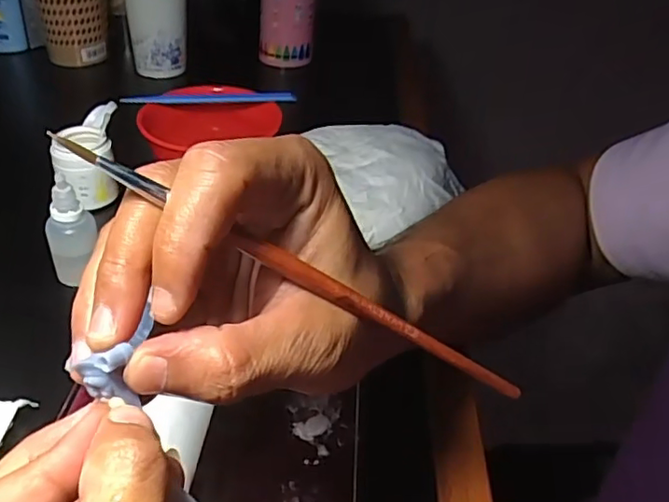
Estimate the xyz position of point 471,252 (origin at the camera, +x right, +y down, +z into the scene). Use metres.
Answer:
(0.063, 0.001, 0.302)

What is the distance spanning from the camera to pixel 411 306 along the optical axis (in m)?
0.25

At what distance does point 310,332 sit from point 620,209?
251 millimetres

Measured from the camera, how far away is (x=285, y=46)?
2.174ft

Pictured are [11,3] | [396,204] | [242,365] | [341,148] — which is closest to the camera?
[242,365]

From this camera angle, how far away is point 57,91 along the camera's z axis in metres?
0.71

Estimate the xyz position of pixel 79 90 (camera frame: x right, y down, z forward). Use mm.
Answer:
(-330, -208, 722)

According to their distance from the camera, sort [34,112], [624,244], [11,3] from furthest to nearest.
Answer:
[34,112] > [11,3] > [624,244]

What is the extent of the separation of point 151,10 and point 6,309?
1.227 feet

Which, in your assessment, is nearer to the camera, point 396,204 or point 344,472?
point 344,472

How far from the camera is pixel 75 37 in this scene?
24.58 inches

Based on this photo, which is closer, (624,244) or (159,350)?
(159,350)

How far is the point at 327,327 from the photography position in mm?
187

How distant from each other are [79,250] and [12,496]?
0.805 feet

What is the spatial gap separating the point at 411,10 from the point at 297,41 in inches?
10.68

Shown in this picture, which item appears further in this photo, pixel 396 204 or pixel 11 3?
pixel 11 3

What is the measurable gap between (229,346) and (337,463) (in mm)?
135

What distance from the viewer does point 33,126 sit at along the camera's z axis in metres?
0.72

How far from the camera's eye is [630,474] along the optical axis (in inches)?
14.92

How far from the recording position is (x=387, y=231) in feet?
1.33

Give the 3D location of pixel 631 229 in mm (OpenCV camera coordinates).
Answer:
(160, -12, 363)

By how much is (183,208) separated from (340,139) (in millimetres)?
314

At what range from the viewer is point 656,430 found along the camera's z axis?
359 mm
